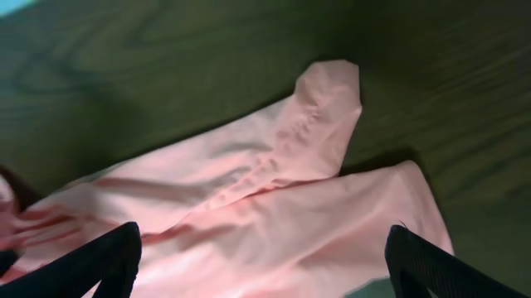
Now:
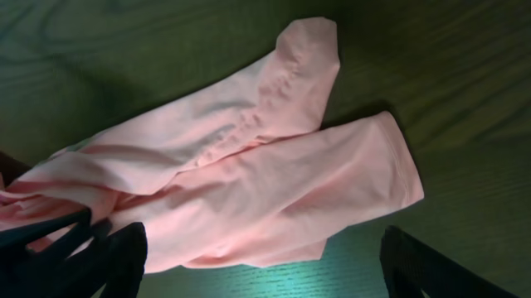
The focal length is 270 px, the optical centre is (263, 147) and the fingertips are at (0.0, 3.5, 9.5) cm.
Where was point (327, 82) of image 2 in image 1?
[347, 127]
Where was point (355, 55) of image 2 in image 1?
[377, 98]
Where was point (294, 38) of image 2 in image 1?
[315, 81]
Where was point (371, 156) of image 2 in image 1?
[394, 209]
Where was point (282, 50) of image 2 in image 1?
[302, 93]
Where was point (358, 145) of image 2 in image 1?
[379, 195]
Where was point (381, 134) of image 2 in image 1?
[405, 186]
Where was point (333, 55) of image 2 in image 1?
[355, 100]
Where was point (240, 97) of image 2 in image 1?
[256, 138]
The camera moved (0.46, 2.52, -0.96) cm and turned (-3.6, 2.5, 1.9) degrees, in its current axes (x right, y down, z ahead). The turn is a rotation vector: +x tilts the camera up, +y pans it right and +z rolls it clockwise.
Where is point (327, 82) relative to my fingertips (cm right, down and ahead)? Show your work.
Same point in image 1: (347, 127)
Lens distortion: small
Corrected for the turn = (347, 127) rotated by (3.6, -2.5, -1.9) degrees = (334, 108)
Parallax in y = 108 - 82 = 26 px
Pixels from centre = 108 - 147 = -39 px
Depth = (focal length * move down - pixels from centre * move ahead) / parallax = (270 * 2.52 - (-39) * (-0.96)) / 26 = (680.4 - 37.44) / 26 = 642.96 / 26 = 24.7 cm
Right of the camera = (x - centre x) * depth / focal length = (327 - 263) * 24.7 / 270 = 5.9 cm
Down from the camera = (y - centre y) * depth / focal length = (82 - 147) * 24.7 / 270 = -5.9 cm
From the fingertips = (right, down, depth) - fingertips = (5.9, -5.9, 24.7) - (0.0, 3.5, 9.5) = (5.9, -9.4, 15.2) cm
If I closed now, would that point be between the fingertips? no
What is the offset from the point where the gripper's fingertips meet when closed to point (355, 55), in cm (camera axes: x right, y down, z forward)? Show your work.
Same point in image 1: (377, 98)
Lens distortion: small
Corrected for the turn = (377, 98) rotated by (3.6, -2.5, -1.9) degrees = (363, 78)
Parallax in y = 78 - 55 = 23 px
Pixels from centre = 78 - 147 = -69 px
Depth = (focal length * move down - pixels from centre * move ahead) / parallax = (270 * 2.52 - (-69) * (-0.96)) / 23 = (680.4 - 66.24) / 23 = 614.16 / 23 = 26.7 cm
Right of the camera ~ 9.2 cm
Down from the camera ~ -9.3 cm
From the fingertips = (right, down, depth) - fingertips = (9.2, -9.3, 26.7) - (0.0, 3.5, 9.5) = (9.2, -12.8, 17.2) cm
If I closed now, would that point be between the fingertips? no
